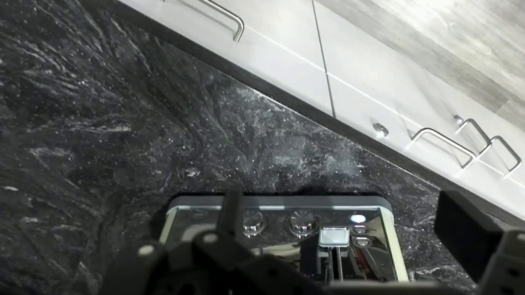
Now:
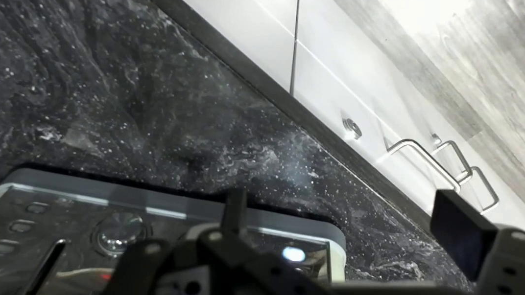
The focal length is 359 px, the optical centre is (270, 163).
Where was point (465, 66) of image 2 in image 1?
[478, 46]
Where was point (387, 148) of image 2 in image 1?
[411, 137]
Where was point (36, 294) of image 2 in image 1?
hidden
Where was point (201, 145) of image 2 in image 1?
[285, 161]
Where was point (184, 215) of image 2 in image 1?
[283, 207]
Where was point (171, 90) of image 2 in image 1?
[265, 131]
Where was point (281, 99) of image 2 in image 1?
[330, 123]
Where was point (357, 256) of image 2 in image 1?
[402, 217]
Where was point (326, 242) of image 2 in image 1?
[378, 208]
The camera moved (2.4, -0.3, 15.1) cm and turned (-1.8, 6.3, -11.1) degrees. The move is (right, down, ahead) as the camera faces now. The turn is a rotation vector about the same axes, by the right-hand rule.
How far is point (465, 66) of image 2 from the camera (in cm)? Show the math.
In image 1: (478, 46)
Lens distortion: small
Corrected for the turn = (478, 46) rotated by (1.8, -6.3, 11.1) degrees = (448, 77)
Disparity in x = 448 − 465 = -17 px
Pixels from centre = 448 − 270 = 178 px
Depth = (focal length × move right − pixels from centre × move ahead) ÷ disparity = (359 × 2.4 − 178 × 15.1) ÷ (-17) = (861.6 − 2687.8) ÷ (-17) = -1826.2 ÷ (-17) = 107.4 cm
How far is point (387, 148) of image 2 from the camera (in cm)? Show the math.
In image 1: (411, 137)
Lens distortion: small
Corrected for the turn = (411, 137) rotated by (1.8, -6.3, 11.1) degrees = (371, 150)
Disparity in x = 371 − 387 = -16 px
Pixels from centre = 371 − 270 = 101 px
Depth = (focal length × move right − pixels from centre × move ahead) ÷ disparity = (359 × 2.4 − 101 × 15.1) ÷ (-16) = (861.6 − 1525.1) ÷ (-16) = -663.5 ÷ (-16) = 41.5 cm
